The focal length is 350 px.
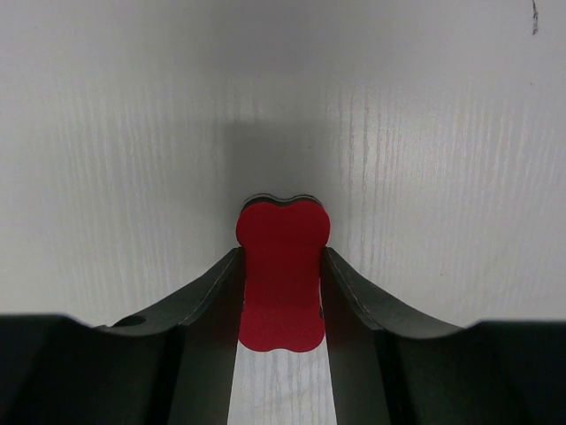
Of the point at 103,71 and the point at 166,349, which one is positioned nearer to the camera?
the point at 166,349

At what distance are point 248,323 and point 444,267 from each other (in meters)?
0.096

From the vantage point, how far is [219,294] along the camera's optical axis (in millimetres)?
94

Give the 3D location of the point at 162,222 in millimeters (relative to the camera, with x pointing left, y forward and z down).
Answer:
(57, 161, 3)

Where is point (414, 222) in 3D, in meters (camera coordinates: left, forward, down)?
(-0.060, 0.158, 0.002)

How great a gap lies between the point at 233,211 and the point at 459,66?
0.371 feet

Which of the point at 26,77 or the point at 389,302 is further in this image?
the point at 26,77

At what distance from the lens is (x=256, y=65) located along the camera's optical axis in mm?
141

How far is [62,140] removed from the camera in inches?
5.96

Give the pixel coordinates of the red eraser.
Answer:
[282, 273]

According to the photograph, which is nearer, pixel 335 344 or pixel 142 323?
pixel 142 323

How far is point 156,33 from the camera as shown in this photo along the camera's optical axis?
0.138 m

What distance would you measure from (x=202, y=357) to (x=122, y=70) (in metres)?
0.124

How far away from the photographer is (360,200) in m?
0.156

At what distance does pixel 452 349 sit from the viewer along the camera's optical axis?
0.040 meters

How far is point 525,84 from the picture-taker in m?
0.141

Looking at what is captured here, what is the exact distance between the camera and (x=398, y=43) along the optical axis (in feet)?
0.452

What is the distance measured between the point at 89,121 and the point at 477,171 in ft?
0.561
